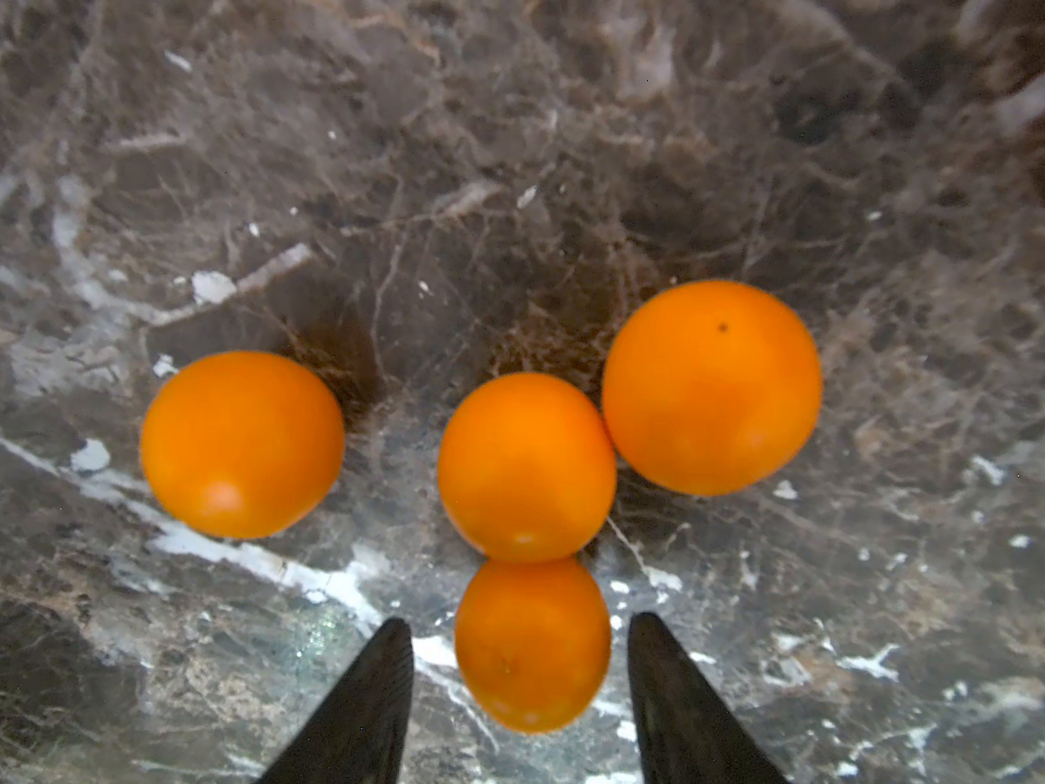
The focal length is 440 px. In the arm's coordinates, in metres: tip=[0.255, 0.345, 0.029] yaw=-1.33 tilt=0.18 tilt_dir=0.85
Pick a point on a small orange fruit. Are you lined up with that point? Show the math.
Small orange fruit: pixel (241, 439)
Where the gripper would land: (523, 641)
Error right in the image ≈ -0.046 m
Error up in the image ≈ 0.047 m
Image right, in the arm's axes = (cos(yaw), sin(yaw)) = (cos(-1.33), sin(-1.33)) = (0.238, -0.971)
Image up, in the arm's axes = (-sin(yaw), cos(yaw)) = (0.971, 0.238)
Move = error right * image right + error up * image up = -0.046 * (0.238, -0.971) + 0.047 * (0.971, 0.238) = (0.035, 0.056) m
Goal = tip + move = (0.255, 0.345) + (0.035, 0.056) = (0.290, 0.401) m
Distance to move = sqrt(0.035^2 + 0.056^2) = 0.066 m
Lined up (within 0.02 m)? 0.066 >= 0.02, so no
